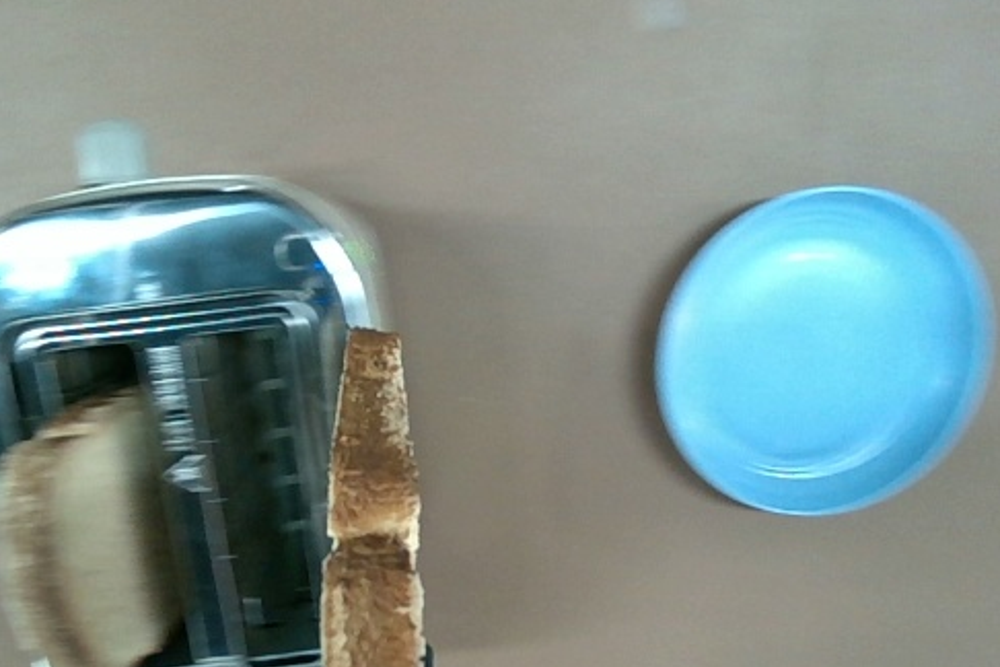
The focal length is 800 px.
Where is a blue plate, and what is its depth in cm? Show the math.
Location: (826, 359)
Opposite edges: (657, 350), (992, 350)
Span in pixels = 992 - 657 = 335 px
True span ≈ 20.6 cm
Depth = focal length * true span / span in pixels = 800 * 20.6 / 335 = 49.2 cm
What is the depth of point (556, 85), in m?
0.454
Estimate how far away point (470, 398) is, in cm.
49.1
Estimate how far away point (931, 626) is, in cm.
54.1
